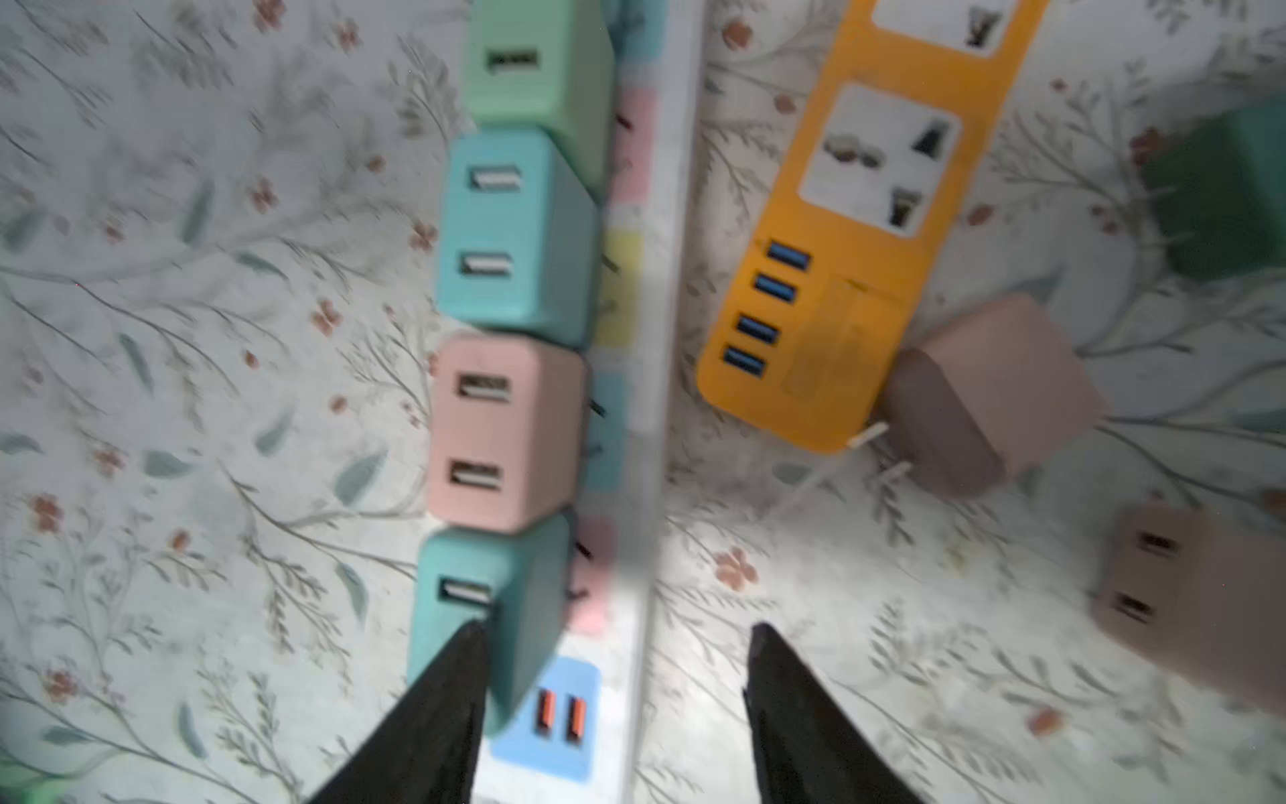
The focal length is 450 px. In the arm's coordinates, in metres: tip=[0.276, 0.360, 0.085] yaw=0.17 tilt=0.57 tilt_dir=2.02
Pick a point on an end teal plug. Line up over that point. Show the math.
End teal plug: pixel (459, 563)
Where the gripper would land: (649, 586)
Offset right in the picture ≈ -0.037 m
Offset up in the picture ≈ 0.015 m
Picture right, in the arm's axes = (cos(yaw), sin(yaw)) = (cos(0.17), sin(0.17)) = (0.986, 0.169)
Picture up, in the arm's axes = (-sin(yaw), cos(yaw)) = (-0.169, 0.986)
Move = offset right × picture right + offset up × picture up = -0.037 × (0.986, 0.169) + 0.015 × (-0.169, 0.986) = (-0.039, 0.009) m
Target = tip + move = (0.276, 0.360) + (-0.039, 0.009) = (0.237, 0.369) m
Distance to move = √((-0.039)² + 0.009²) = 0.040 m
Already lined up (within 0.02 m)? 0.040 ≥ 0.02, so no
